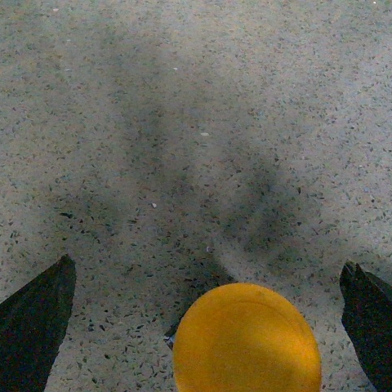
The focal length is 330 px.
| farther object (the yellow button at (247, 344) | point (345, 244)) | Point (345, 244) |
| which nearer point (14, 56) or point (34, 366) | Point (34, 366) |
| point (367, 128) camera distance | 0.213 metres |
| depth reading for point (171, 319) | 0.149 metres |
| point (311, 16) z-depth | 0.265 metres |
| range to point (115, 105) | 0.208 metres |
